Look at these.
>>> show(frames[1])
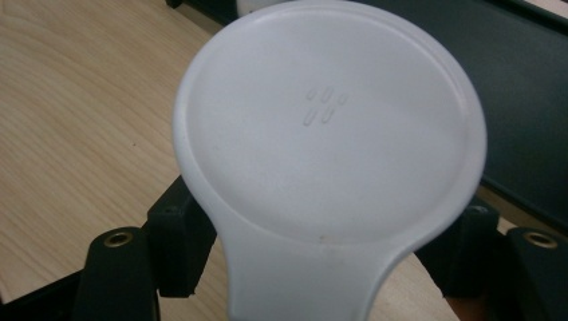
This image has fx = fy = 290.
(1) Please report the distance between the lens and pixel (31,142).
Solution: 20.6 cm
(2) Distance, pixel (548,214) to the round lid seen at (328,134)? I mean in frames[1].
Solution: 19.5 cm
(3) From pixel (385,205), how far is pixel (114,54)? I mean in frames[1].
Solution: 26.3 cm
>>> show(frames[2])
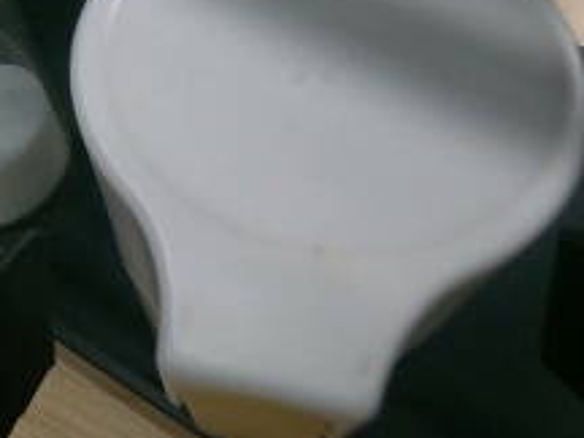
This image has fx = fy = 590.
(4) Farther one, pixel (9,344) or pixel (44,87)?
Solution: pixel (44,87)
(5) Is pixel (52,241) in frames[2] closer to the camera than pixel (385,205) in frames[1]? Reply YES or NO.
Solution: NO
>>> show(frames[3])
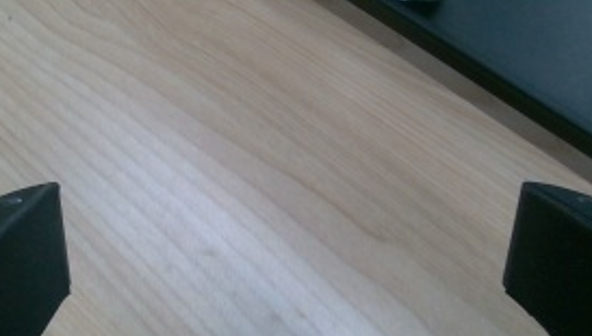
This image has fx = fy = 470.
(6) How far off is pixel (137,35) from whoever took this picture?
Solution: 20.8 cm
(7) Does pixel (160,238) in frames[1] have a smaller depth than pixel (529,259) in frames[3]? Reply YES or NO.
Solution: YES
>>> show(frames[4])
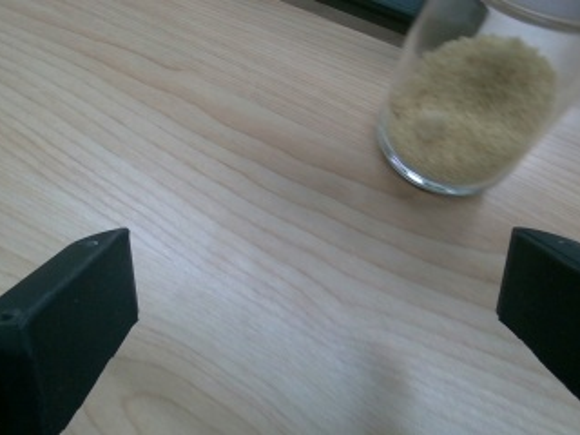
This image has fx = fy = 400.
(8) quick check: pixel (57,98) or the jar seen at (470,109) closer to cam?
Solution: the jar seen at (470,109)
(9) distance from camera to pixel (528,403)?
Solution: 12.8 cm
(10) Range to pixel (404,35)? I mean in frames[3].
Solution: 23.7 cm
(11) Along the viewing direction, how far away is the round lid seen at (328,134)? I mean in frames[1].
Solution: 6.9 cm
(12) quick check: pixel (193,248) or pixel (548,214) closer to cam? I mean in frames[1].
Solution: pixel (193,248)
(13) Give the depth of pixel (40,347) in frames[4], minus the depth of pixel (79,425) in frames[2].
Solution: -11.9 cm
